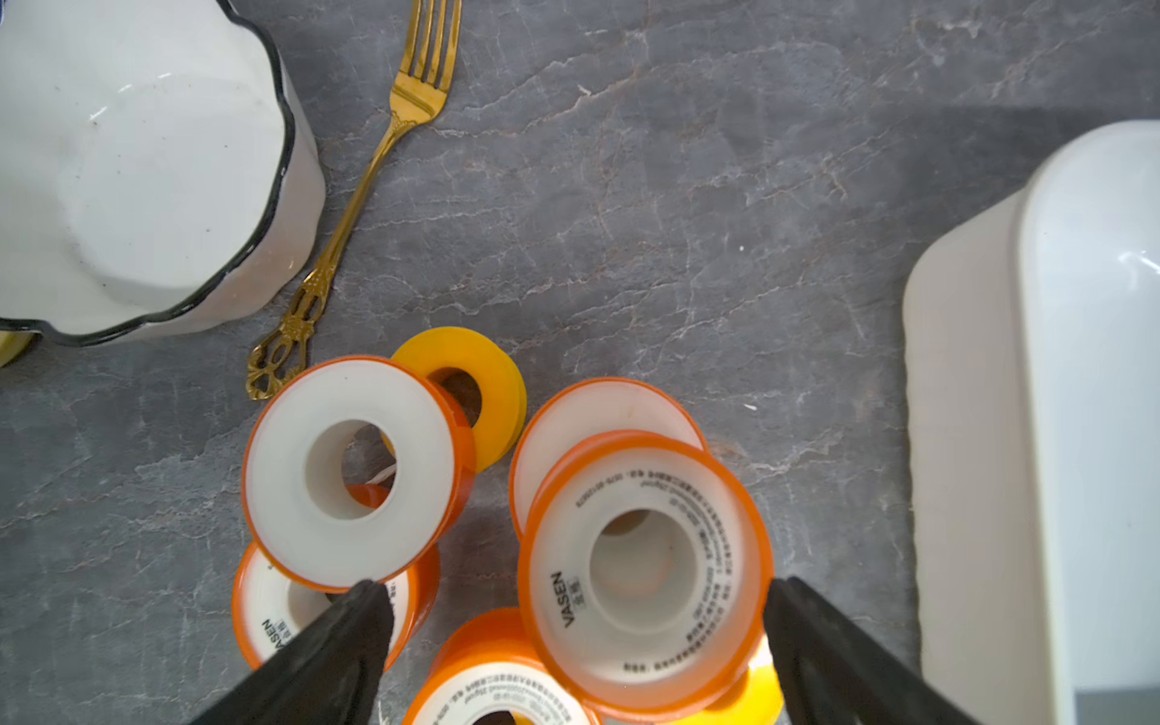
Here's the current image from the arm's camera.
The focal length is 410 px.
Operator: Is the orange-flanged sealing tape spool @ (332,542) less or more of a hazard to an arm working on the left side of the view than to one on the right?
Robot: more
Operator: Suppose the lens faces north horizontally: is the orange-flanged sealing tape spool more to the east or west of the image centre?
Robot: west
